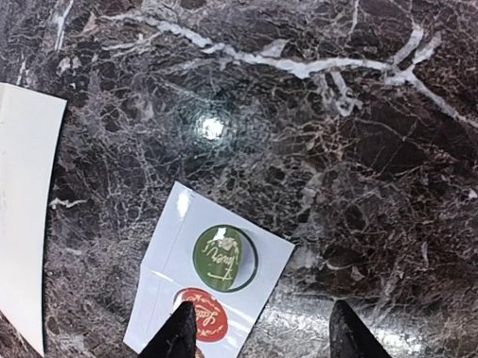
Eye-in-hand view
Give the straight-line distance between the sticker strip near (228,330) and the tool tip. Answer in meters.
0.064m, roughly.
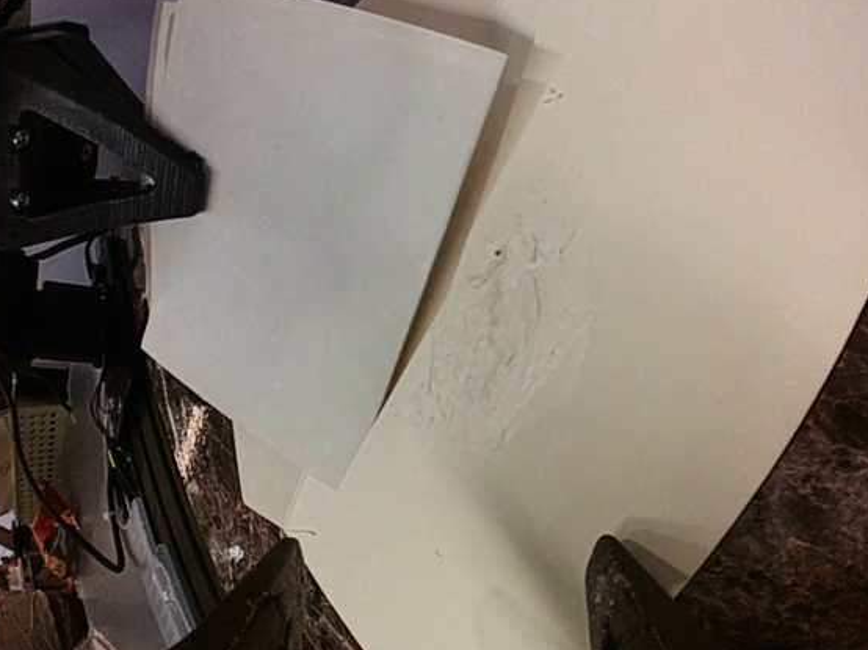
Give the straight-line distance between the letter and the tool tip. Answer in meters.
0.093m, roughly.
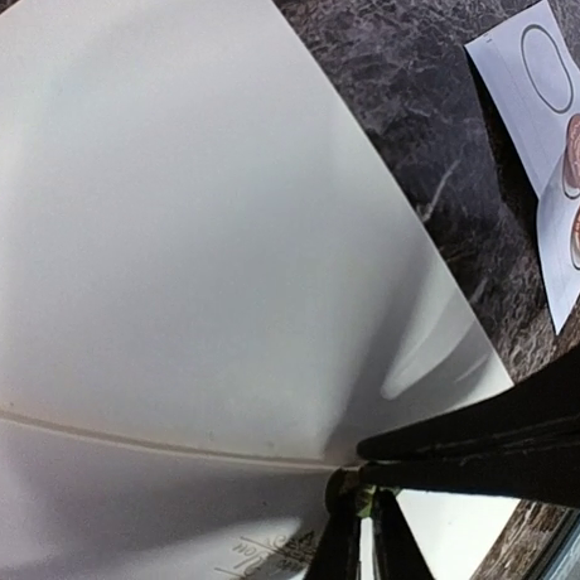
Give the straight-line distance between the sticker strip and the tool tip. Answer in meters.
0.125m, roughly.
